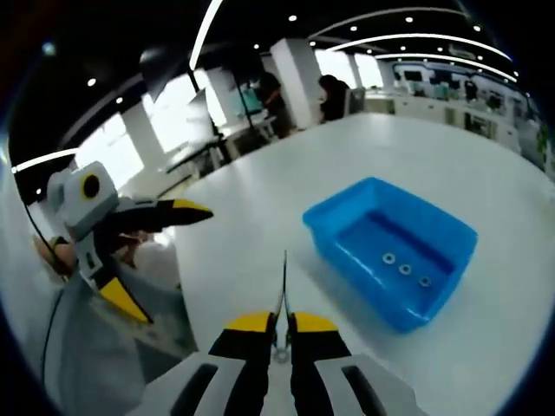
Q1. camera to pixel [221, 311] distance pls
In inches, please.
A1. 7.8

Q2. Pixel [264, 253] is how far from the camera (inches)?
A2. 10.1

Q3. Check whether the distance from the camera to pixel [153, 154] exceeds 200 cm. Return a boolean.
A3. True

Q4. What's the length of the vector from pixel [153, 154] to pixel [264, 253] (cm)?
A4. 414.2

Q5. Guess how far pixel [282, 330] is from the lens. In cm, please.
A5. 16.3

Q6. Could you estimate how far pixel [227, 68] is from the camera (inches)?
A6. 51.1

